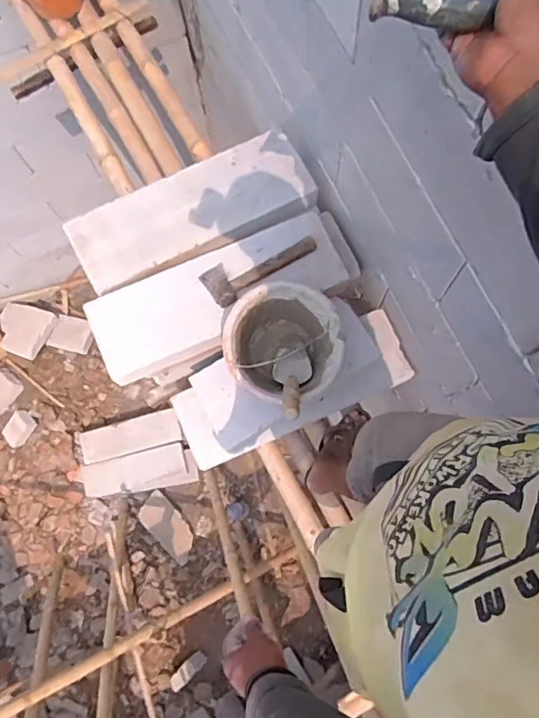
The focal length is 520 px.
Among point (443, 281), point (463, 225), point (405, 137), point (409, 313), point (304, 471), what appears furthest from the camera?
point (304, 471)

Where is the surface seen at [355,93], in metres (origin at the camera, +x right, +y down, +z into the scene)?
(0.172, -0.526, 1.050)

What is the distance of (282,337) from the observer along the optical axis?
4.308 feet

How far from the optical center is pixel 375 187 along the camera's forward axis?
115.3cm

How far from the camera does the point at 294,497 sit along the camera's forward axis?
138.2 cm

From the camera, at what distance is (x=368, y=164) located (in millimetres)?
1138

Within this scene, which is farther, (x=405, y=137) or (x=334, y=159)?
(x=334, y=159)

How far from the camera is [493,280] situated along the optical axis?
821 millimetres

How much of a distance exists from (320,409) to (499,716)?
1.202 metres

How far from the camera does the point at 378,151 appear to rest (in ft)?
3.453

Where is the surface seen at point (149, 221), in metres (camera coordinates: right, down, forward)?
(-0.295, -0.340, 1.320)

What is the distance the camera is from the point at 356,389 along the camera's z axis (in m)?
1.387

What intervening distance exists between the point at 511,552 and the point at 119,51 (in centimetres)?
221.7

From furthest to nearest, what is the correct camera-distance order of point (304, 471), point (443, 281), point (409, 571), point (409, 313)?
point (304, 471)
point (409, 313)
point (443, 281)
point (409, 571)

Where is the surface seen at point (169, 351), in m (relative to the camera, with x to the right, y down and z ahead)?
(-0.241, -0.018, 1.279)

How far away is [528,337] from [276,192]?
32.81 inches

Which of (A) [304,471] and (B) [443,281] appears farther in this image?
(A) [304,471]

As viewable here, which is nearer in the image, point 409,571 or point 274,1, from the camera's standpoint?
point 409,571

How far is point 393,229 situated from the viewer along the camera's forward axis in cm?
113.2

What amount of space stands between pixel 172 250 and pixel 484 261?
0.784 m

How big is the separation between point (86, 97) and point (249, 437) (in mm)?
1278

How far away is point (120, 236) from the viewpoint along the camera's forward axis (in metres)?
1.285

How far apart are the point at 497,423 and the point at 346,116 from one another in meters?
0.941
